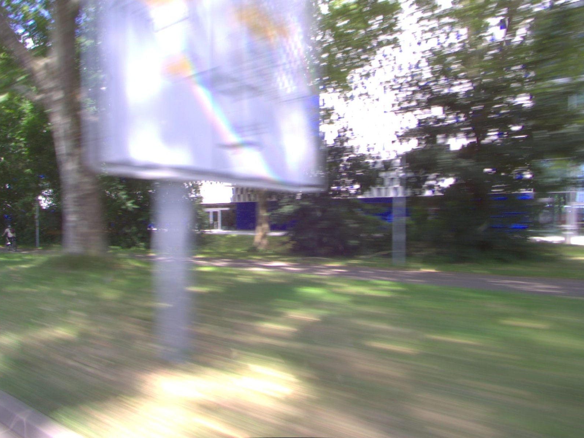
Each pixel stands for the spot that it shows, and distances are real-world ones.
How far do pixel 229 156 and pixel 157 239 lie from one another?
24044mm

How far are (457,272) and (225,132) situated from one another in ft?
34.0

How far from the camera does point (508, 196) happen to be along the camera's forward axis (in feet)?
46.6

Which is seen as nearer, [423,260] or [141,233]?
[423,260]

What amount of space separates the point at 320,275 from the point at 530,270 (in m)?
7.37

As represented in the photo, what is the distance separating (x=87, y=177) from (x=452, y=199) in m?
13.8

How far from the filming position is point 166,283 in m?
7.04

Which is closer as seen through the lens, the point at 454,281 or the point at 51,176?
the point at 454,281

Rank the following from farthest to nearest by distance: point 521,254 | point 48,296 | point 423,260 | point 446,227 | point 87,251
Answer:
1. point 446,227
2. point 521,254
3. point 423,260
4. point 87,251
5. point 48,296

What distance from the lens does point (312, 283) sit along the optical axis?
7.81 m

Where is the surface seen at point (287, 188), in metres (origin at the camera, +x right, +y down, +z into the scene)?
(-0.07, -0.41, 4.97)

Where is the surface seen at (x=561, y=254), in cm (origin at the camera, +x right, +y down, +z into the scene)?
(1064, 134, 1428)

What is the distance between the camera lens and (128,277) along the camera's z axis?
25.6 feet

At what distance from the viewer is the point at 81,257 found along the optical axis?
28.6ft

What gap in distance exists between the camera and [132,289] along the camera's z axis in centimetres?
638

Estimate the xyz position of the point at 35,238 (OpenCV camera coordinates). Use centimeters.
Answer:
(-2260, 168, 3128)

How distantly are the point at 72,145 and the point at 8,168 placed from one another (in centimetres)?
3125

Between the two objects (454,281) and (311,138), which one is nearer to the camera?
(311,138)

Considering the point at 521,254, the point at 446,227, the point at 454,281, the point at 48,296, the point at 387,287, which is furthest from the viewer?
the point at 446,227

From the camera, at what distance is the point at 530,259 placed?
46.6ft

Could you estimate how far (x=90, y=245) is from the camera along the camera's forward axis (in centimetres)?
902

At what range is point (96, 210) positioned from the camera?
9263mm

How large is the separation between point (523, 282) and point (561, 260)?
22.5 ft
